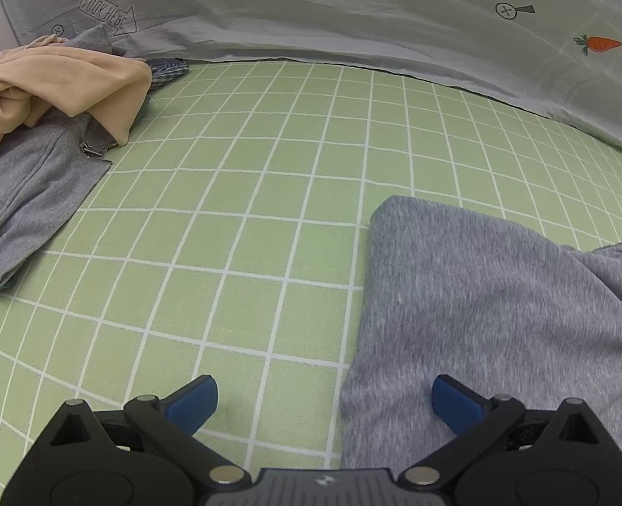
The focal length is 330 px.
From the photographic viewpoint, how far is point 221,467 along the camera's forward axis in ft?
0.190

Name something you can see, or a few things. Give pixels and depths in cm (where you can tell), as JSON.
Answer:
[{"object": "grey zip-up jacket", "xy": [32, 190]}, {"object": "grey garment", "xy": [480, 297], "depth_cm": 15.0}]

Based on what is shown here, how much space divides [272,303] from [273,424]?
0.068 metres

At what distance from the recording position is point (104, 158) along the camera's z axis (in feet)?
0.945

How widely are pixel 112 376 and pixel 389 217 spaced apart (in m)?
0.190

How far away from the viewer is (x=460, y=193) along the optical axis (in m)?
0.244

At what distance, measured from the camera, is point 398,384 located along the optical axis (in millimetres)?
141

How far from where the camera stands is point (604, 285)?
14.1 centimetres

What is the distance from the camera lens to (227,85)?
0.363 m

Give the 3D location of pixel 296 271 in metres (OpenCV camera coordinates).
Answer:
(-0.009, 0.011, 0.201)

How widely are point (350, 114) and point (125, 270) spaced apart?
244 mm

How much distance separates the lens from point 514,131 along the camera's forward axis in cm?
31.4

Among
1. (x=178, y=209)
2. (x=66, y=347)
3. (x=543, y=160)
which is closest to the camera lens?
(x=66, y=347)

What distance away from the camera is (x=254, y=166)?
26.1 cm

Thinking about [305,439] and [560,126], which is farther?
[560,126]

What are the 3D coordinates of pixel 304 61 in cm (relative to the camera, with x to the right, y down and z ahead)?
(-1.2, -26.2, 39.7)

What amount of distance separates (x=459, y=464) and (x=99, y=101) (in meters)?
0.378

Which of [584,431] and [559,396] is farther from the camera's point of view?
[559,396]
